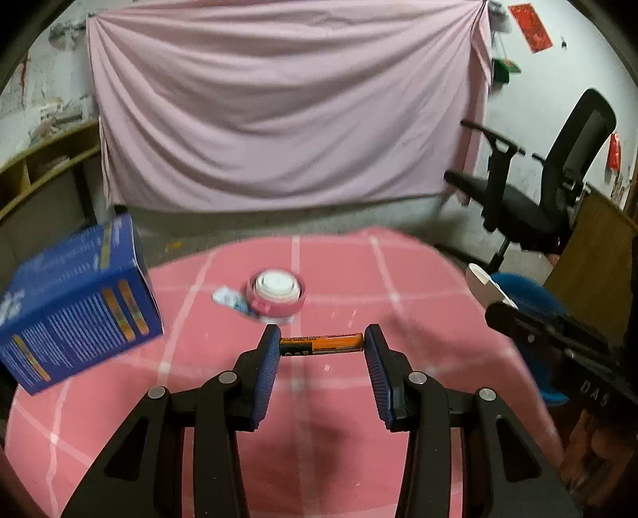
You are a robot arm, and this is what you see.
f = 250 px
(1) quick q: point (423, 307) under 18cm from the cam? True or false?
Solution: False
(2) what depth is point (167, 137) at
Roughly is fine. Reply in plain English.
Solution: Roughly 73cm from the viewpoint.
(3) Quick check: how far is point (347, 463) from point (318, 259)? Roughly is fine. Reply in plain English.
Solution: Just about 22cm.
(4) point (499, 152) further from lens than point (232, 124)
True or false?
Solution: False
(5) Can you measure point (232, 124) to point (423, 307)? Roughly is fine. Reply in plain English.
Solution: ~92cm
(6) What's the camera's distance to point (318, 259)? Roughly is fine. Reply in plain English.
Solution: I'd estimate 29cm.
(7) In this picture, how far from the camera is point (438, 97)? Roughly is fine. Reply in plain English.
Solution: It's about 77cm away.
